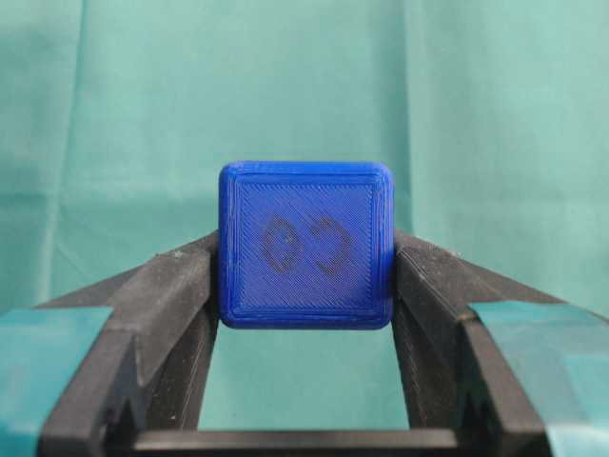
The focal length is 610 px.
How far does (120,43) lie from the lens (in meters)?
0.435

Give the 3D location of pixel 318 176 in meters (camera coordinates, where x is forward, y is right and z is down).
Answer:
(0.147, 0.006, -0.012)

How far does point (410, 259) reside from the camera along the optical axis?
0.451 ft

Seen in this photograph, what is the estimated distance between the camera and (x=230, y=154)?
418mm

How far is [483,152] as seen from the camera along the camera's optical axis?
422 millimetres

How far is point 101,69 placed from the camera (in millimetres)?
430

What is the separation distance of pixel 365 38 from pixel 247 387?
25.8cm

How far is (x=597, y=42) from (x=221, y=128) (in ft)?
0.931

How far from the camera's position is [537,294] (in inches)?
4.39

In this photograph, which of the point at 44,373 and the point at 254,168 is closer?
the point at 44,373

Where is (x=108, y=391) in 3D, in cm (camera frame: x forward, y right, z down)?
(8.7, -2.7, 2.4)

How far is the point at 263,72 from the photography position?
1.418ft

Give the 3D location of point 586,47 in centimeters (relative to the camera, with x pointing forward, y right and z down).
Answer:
(44.4, 21.6, -13.1)

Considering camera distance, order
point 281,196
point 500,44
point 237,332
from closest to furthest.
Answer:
point 281,196 → point 237,332 → point 500,44

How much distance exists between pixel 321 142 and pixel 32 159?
19.8 cm

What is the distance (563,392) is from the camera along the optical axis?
0.089 m

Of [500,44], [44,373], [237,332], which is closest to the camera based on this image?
[44,373]

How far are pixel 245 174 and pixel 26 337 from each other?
69 millimetres

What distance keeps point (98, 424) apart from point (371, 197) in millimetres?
85

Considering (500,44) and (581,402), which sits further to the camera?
(500,44)

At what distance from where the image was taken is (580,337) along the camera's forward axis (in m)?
0.092

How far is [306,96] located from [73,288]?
205mm
